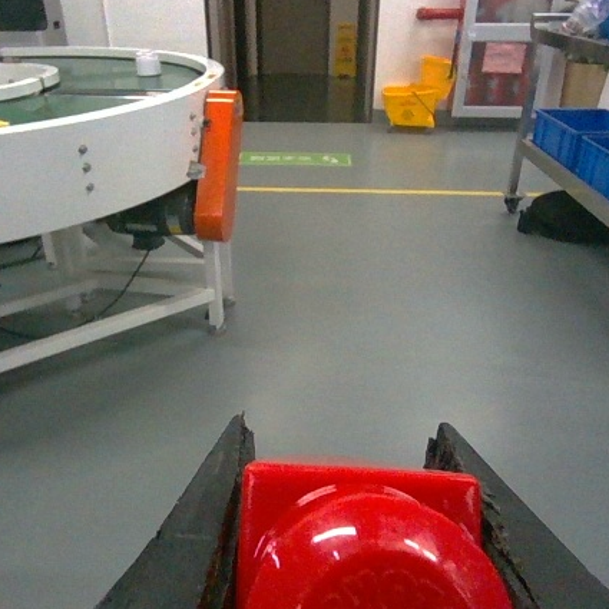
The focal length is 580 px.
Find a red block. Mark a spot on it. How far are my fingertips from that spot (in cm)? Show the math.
Where the fingertips would meet: at (336, 438), depth ≈ 10.1 cm
Red block: at (353, 552), depth ≈ 6.1 cm
Ahead = object depth − fingertip depth = 6.1 − 10.1 = -4.0 cm
Right of the fingertips ≈ -0.2 cm
Down from the fingertips ≈ 0.3 cm
Straight-line distance = √(ahead² + right² + down²) = √((-4.0)² + (-0.2)² + 0.3²) = 4.0 cm
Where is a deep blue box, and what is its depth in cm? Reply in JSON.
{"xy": [559, 129], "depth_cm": 248.3}
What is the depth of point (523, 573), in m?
0.067
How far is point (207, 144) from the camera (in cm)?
163.3
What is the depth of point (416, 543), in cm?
6.0
